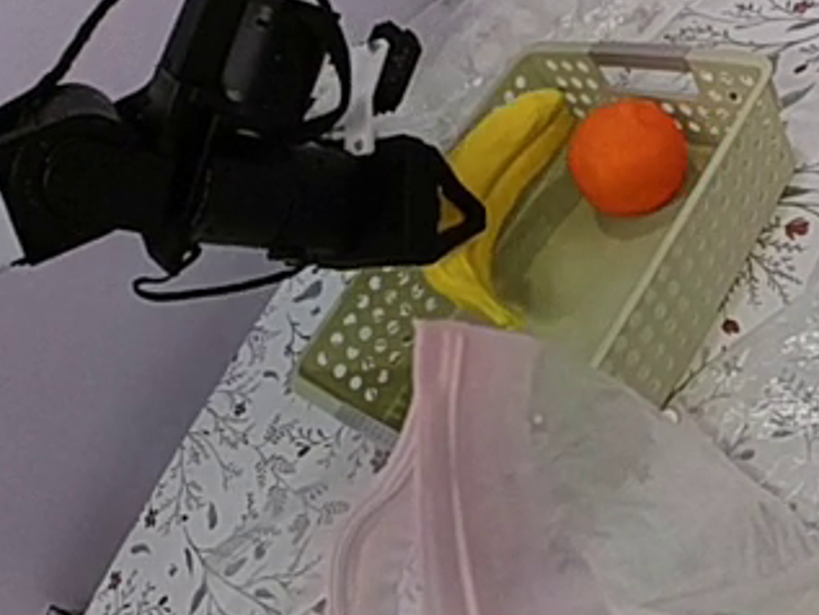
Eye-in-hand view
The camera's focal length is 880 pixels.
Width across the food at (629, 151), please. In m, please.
Around 0.074 m
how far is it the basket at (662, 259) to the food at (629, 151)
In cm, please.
Around 12.1 cm
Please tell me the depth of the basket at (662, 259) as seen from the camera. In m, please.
Around 0.438 m
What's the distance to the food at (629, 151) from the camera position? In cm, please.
Around 53.1 cm
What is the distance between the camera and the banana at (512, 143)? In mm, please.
Around 573 mm
